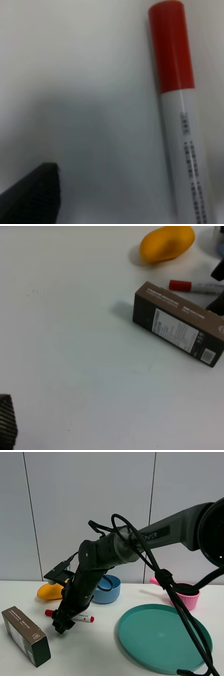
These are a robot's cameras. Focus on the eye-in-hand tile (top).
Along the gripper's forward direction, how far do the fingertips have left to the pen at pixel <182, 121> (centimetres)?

0.7 centimetres

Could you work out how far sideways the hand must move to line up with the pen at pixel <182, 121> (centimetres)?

1.3 centimetres right

